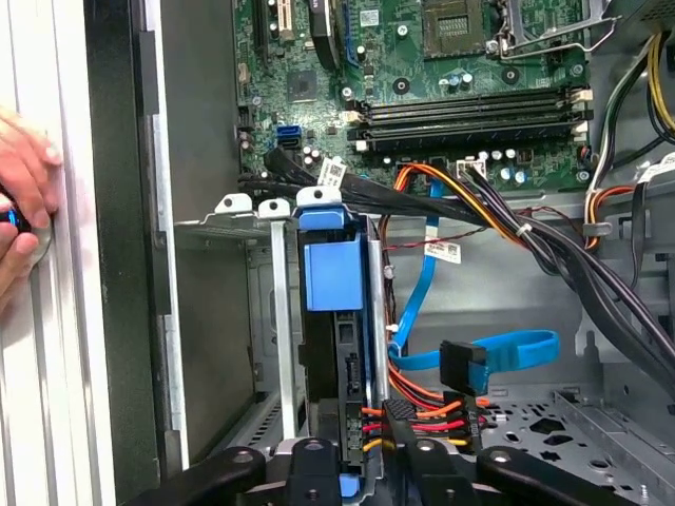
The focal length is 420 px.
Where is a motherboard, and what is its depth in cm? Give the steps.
Location: (381, 84)
Opposite edges: (238, 95), (591, 95)
Apparent size = 591 - 238 = 353 px
True size ≈ 24.0 cm
Distance = focal length × true size / apparent size = 420 × 24.0 / 353 = 28.6 cm
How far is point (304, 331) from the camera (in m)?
0.168
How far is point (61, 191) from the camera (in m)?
0.348
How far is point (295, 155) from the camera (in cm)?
29.8
